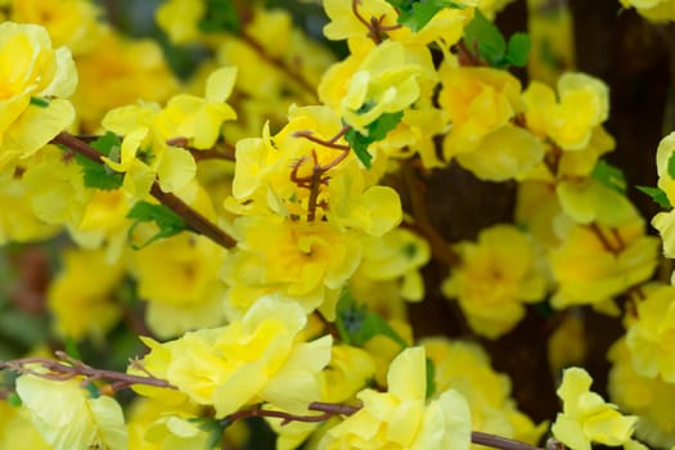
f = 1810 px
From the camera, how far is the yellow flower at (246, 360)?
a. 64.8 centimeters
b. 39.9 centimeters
b
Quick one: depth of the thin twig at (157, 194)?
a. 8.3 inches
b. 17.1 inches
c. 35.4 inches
b
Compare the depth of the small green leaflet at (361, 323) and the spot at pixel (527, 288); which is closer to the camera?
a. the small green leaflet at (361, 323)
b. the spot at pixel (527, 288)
a
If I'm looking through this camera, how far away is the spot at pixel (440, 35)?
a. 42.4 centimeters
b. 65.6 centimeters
a
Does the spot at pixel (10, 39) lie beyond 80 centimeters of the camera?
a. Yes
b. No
b
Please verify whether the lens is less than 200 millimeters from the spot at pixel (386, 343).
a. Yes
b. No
b
